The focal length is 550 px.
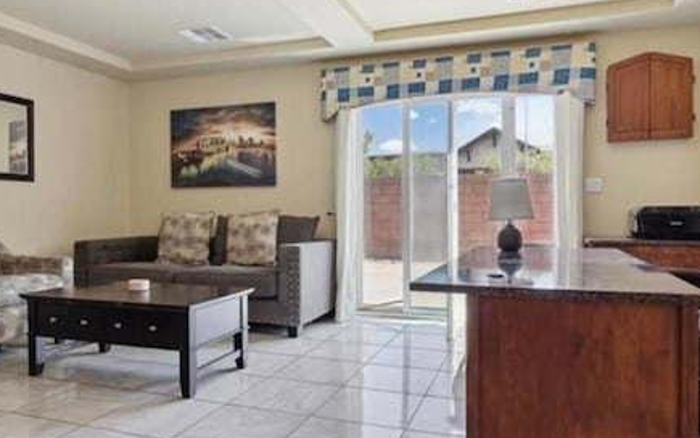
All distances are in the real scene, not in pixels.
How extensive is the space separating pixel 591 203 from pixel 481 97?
45.8 inches

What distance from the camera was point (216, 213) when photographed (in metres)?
5.11

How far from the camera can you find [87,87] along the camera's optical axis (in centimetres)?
497

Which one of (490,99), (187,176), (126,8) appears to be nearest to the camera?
(126,8)

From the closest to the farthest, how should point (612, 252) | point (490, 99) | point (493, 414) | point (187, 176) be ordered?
point (493, 414), point (612, 252), point (490, 99), point (187, 176)

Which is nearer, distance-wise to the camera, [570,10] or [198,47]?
[570,10]

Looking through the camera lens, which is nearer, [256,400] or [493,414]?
[493,414]

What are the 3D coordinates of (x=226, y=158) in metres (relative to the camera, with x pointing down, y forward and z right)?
(-0.57, 5.11, -1.17)

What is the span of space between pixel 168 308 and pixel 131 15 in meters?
2.21

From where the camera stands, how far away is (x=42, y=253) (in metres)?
4.54

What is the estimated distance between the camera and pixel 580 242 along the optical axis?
159 inches

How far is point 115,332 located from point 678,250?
3.30 m

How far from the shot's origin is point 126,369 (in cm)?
318

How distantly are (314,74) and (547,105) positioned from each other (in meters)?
1.98

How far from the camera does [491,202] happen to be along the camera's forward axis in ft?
9.13

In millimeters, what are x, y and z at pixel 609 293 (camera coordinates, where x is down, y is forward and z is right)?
(195, 1459, 679)

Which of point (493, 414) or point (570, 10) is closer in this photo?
point (493, 414)

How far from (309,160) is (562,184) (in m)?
2.10

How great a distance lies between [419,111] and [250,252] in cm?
184

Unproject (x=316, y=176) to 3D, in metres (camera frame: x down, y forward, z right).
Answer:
(-0.38, 4.85, -0.30)

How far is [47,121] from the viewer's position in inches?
179

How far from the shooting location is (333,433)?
2312mm

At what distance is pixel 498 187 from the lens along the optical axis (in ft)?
9.05
